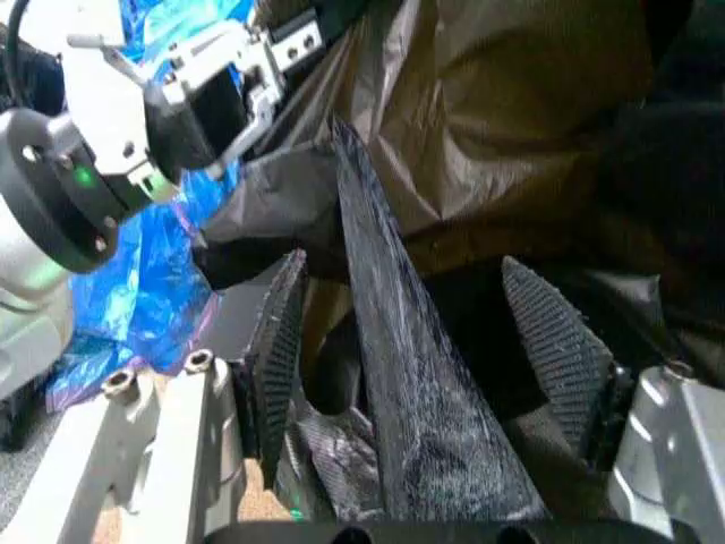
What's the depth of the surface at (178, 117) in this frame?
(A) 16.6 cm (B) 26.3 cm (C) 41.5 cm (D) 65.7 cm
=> (A)
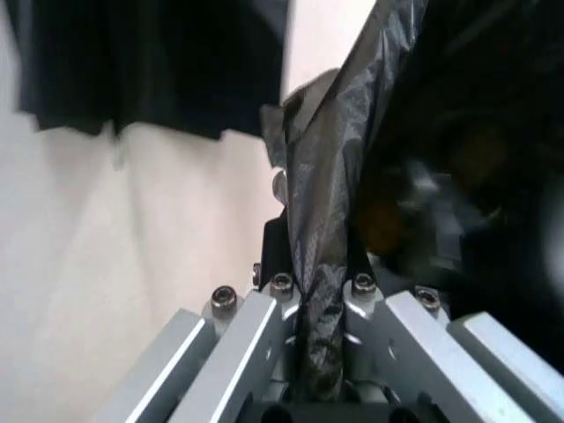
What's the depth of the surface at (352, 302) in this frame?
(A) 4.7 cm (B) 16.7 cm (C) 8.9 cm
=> (C)
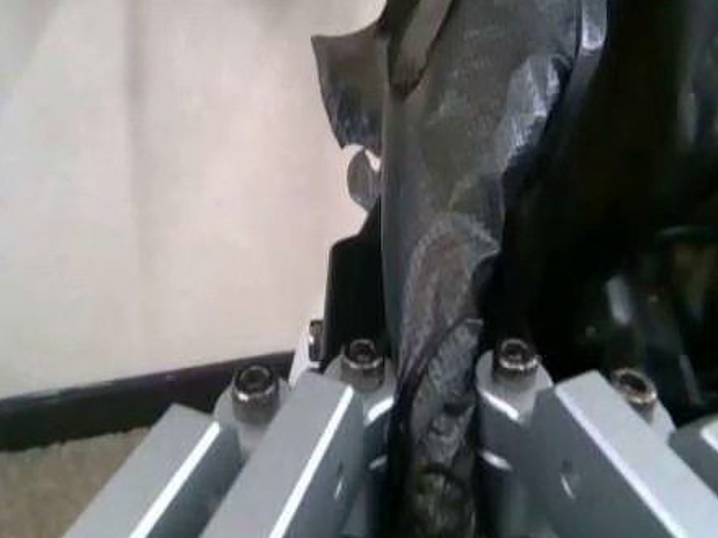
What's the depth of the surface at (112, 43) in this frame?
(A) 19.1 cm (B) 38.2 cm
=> (B)
